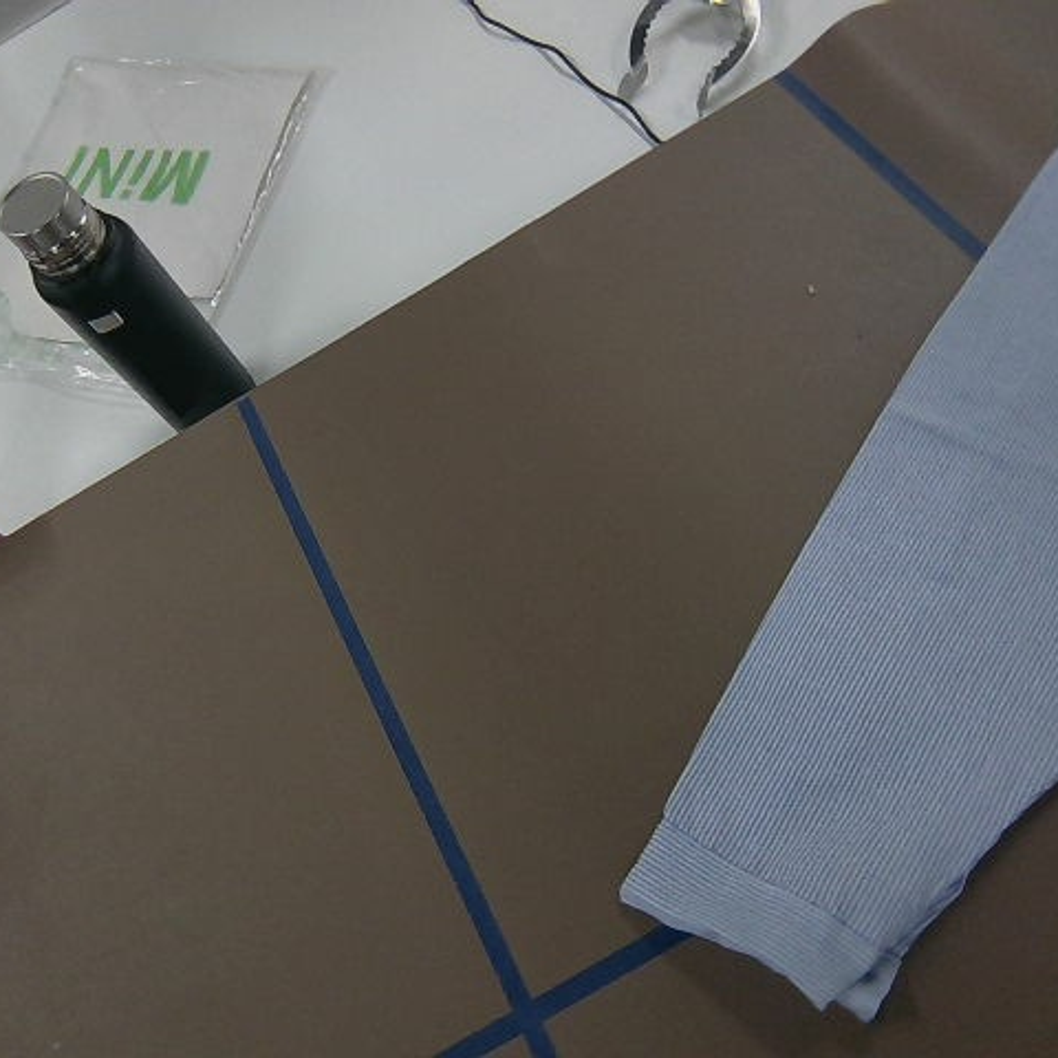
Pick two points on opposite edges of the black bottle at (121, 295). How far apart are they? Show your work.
Physical span ~ 6.6 cm
Edge pixels: (78, 332), (160, 264)
Apparent span = sqrt((160 - 78)**2 + (332 - 264)**2) = 107 px
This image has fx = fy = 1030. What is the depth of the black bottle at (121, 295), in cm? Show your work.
Distance = focal length * physical span / apparent span = 1030 * 6.6 / 107 = 63.5 cm
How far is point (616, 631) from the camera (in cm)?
52.4
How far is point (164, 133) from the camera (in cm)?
93.4
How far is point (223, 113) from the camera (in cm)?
92.3
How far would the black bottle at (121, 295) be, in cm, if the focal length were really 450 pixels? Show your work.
Distance = focal length * physical span / apparent span = 450 * 6.6 / 107 = 27.8 cm
